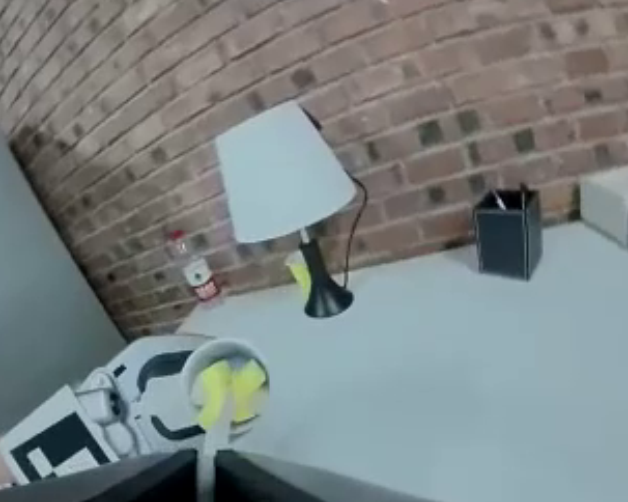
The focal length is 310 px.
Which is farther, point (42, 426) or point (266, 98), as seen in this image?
point (266, 98)

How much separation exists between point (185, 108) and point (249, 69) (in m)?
0.158

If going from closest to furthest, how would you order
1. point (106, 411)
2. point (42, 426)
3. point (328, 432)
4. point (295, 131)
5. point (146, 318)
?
1. point (42, 426)
2. point (106, 411)
3. point (328, 432)
4. point (295, 131)
5. point (146, 318)

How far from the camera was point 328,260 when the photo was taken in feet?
2.366

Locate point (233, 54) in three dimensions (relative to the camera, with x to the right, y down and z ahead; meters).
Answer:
(-0.133, -0.385, 0.560)

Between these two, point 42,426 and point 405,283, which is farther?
point 405,283

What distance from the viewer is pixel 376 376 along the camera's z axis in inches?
16.42

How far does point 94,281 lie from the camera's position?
83.4 cm

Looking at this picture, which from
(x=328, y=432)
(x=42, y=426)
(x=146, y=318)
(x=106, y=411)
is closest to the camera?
(x=42, y=426)

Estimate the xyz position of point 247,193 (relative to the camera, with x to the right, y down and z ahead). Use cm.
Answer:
(-9.3, -8.5, 45.5)

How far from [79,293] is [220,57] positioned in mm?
719

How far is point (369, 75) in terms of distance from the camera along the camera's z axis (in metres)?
0.565

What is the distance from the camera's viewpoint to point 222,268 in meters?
0.761

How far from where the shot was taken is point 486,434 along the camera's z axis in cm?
29.5

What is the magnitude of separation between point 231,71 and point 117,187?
40.7 cm

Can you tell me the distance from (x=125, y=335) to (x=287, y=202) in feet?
2.761

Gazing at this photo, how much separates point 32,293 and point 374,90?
894 millimetres

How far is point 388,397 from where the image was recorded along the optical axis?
0.379 m

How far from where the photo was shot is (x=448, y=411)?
1.099ft

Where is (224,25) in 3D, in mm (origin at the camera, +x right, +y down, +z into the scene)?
(-141, -439, 537)

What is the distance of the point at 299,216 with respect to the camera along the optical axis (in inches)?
17.57

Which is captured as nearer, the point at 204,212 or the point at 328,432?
the point at 328,432

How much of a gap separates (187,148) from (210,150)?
0.178ft
